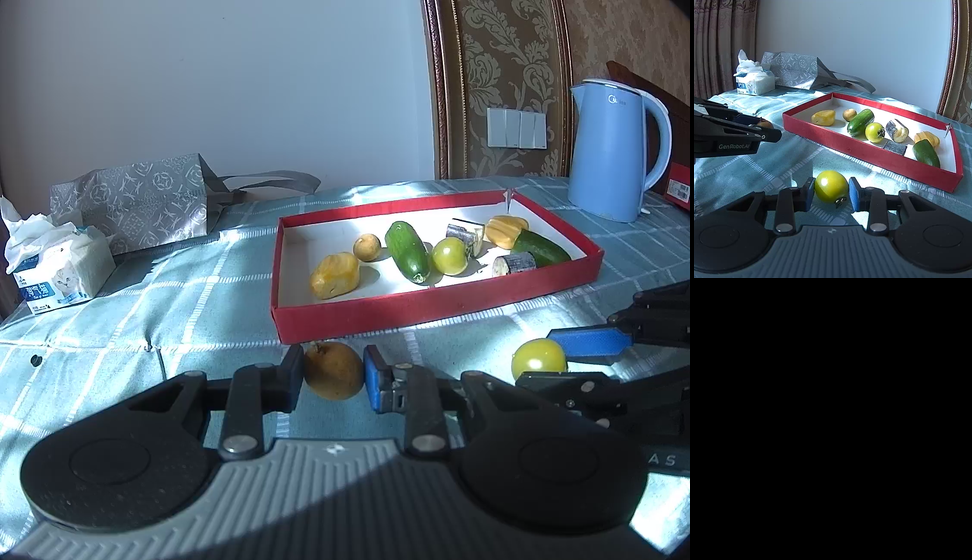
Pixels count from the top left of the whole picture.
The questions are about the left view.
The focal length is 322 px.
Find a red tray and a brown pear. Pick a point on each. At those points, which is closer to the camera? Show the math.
Red tray: at (436, 310), depth ≈ 23.0 cm
Brown pear: at (334, 371), depth ≈ 13.1 cm
Depths: 13.1 < 23.0
Answer: brown pear
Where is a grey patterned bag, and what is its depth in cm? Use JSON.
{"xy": [138, 202], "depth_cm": 39.6}
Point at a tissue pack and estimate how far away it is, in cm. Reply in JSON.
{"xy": [60, 267], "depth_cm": 28.1}
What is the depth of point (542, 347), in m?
0.154
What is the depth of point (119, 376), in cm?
20.7
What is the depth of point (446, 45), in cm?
49.4
